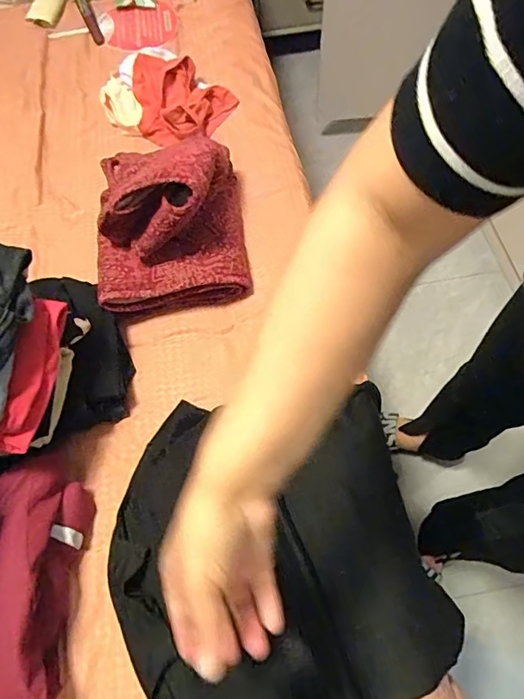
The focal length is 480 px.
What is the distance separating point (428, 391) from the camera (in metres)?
1.333

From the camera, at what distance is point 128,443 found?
0.730 metres

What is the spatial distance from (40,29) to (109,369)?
1086 mm

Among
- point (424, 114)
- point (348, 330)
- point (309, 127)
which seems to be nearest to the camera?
point (424, 114)

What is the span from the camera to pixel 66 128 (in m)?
1.109

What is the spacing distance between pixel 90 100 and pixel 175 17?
33.8cm

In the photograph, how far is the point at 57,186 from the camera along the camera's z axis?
998 mm

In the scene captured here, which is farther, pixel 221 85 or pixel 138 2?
pixel 138 2

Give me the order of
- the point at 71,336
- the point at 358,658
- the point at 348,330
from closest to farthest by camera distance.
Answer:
the point at 348,330, the point at 358,658, the point at 71,336

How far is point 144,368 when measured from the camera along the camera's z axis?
0.787 m

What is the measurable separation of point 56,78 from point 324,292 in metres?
1.199

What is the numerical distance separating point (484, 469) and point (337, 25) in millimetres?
1360

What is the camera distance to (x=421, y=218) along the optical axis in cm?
28.4

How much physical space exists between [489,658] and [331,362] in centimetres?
107.6

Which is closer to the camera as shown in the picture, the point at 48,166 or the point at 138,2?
the point at 48,166

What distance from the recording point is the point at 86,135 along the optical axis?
42.53 inches

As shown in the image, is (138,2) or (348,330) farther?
(138,2)

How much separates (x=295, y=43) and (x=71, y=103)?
1100mm

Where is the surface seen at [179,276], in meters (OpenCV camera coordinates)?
(-0.131, -0.116, 0.766)

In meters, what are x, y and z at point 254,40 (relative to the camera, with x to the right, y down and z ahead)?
(-0.017, -0.726, 1.133)

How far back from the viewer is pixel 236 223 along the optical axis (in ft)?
2.763

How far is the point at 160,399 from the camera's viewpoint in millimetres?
757

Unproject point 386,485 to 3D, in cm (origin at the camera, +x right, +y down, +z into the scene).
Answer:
(17.5, 19.0, 67.5)
